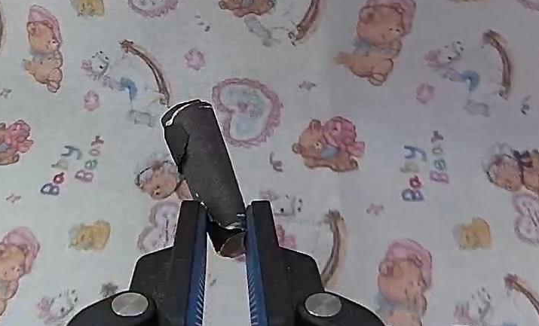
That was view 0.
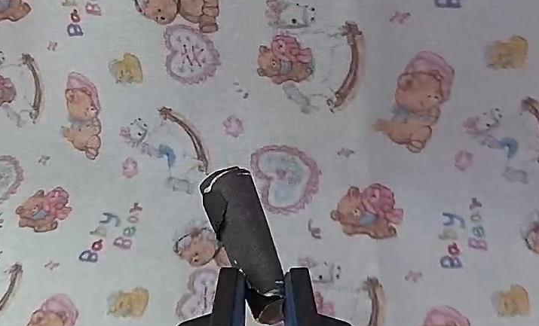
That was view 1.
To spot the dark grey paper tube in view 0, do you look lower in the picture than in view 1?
no
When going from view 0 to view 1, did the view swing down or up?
up
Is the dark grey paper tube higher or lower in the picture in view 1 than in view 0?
lower
